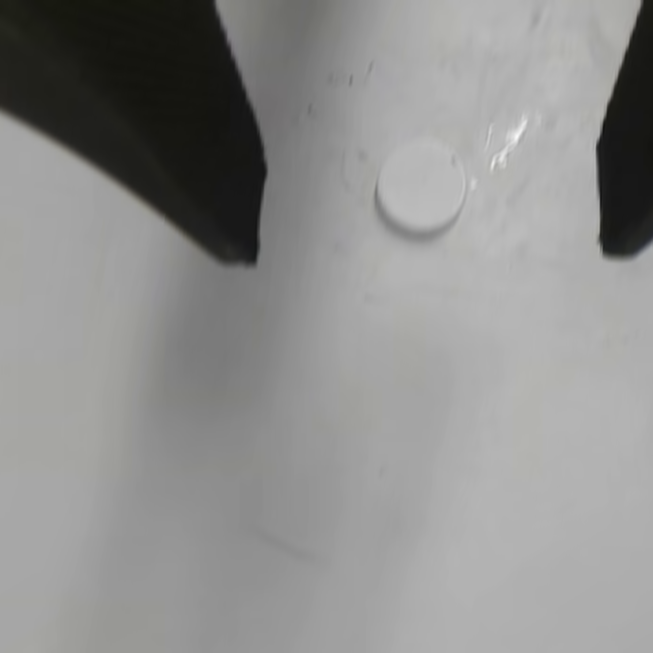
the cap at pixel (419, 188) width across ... 39 millimetres
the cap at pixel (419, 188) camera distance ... 293 millimetres
